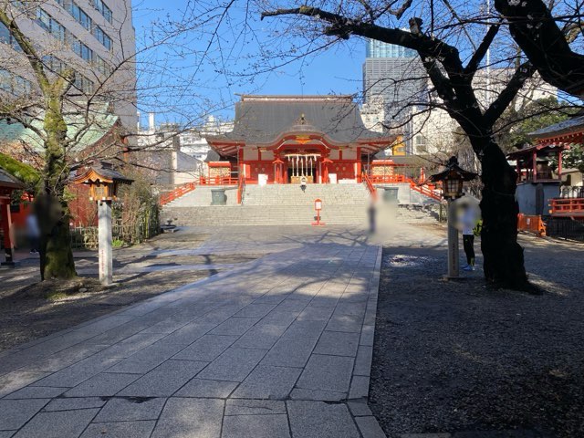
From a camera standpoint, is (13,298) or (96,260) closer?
(13,298)

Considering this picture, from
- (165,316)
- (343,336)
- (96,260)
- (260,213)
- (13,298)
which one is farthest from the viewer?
(260,213)

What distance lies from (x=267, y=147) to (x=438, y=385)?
111 ft

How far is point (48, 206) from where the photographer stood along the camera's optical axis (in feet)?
26.9

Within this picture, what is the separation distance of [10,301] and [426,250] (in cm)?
1220

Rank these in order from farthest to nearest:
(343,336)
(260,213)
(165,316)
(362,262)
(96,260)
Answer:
1. (260,213)
2. (96,260)
3. (362,262)
4. (165,316)
5. (343,336)

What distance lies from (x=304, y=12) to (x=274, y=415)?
16.3 feet

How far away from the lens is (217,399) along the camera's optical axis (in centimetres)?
319

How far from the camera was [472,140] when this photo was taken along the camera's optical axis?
7562mm

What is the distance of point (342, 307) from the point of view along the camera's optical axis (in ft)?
20.7

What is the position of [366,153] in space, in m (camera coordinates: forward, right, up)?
(39.28, 7.06, 6.19)

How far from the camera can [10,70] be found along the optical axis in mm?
7523

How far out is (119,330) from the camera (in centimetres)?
519

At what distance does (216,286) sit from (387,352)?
453 centimetres

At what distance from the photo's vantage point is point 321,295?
719cm

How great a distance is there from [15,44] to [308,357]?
9.48 metres

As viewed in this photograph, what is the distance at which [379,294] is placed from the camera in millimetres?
7539

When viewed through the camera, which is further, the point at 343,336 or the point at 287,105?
the point at 287,105

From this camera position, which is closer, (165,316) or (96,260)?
(165,316)

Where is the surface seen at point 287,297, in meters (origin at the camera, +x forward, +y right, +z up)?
(7.05, -0.07, -1.33)

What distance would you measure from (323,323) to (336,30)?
13.0 feet

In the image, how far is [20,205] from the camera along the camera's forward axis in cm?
1614

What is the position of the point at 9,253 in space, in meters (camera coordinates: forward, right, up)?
(12.91, -8.81, -1.07)
